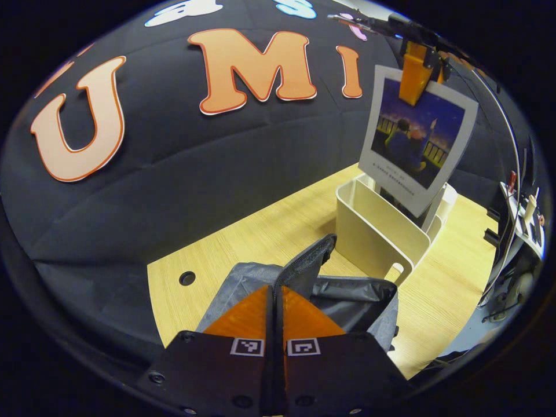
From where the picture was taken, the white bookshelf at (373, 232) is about 32.4 centimeters away.
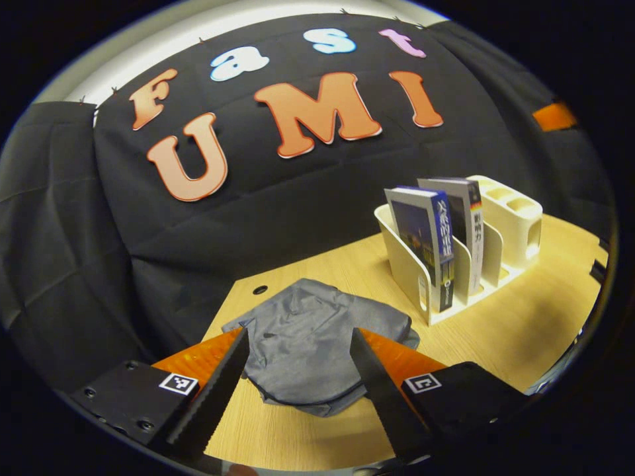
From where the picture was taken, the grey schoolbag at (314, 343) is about 34.6 centimeters away.
